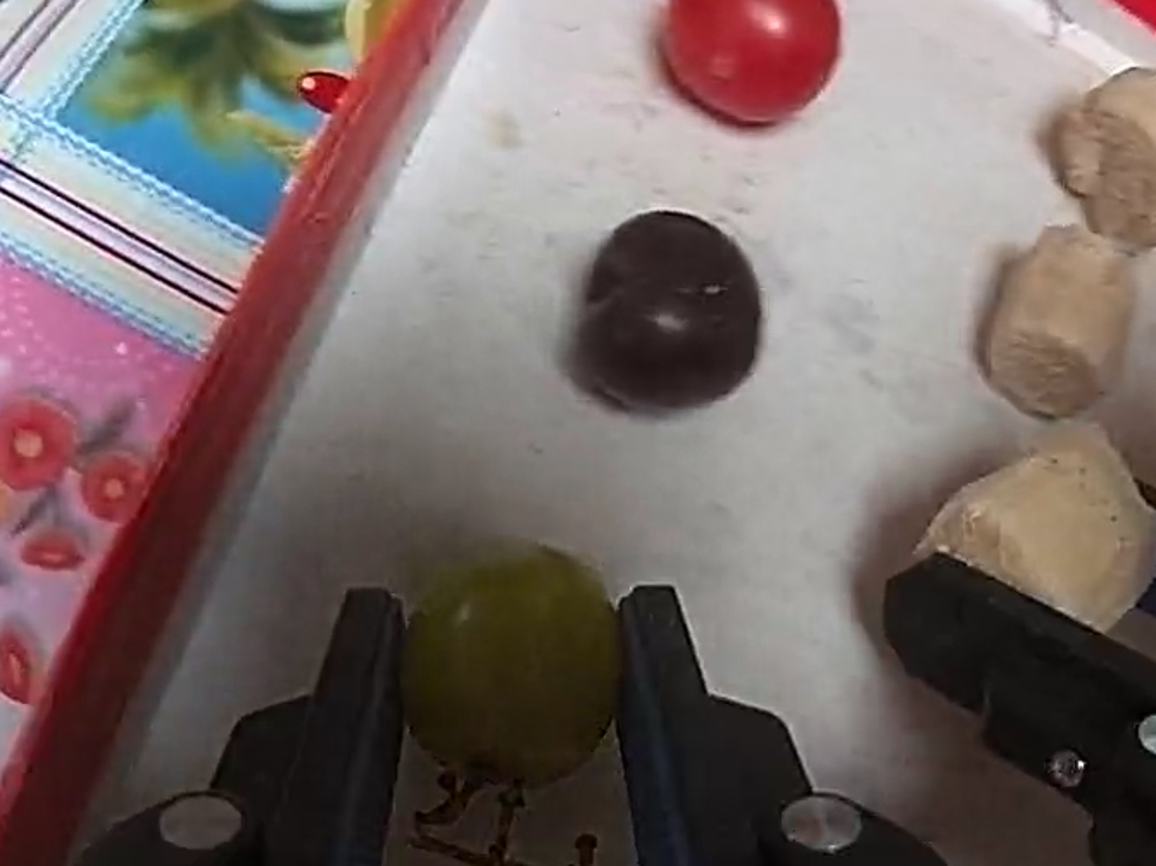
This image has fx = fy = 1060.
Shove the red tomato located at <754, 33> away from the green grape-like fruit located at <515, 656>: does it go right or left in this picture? right
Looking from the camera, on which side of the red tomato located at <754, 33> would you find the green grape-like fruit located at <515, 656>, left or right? left
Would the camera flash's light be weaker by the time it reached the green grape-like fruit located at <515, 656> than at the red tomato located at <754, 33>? no
